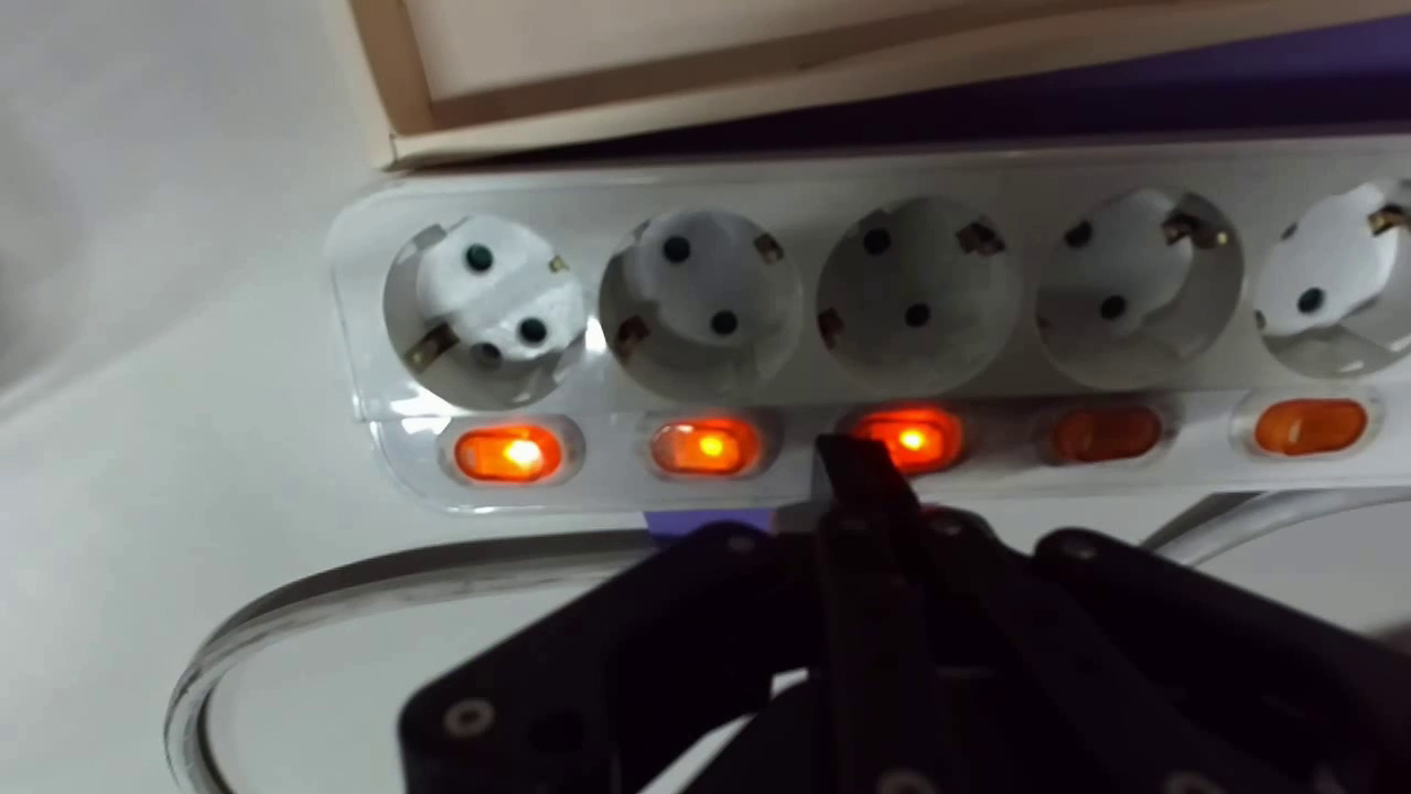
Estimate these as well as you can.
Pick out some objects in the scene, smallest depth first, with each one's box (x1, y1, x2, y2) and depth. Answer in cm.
- white power strip: [327, 137, 1411, 512]; 16.0 cm
- wooden frame: [325, 0, 1411, 169]; 16.4 cm
- grey cable: [1143, 487, 1411, 566]; 20.8 cm
- grey cable: [164, 529, 654, 794]; 22.1 cm

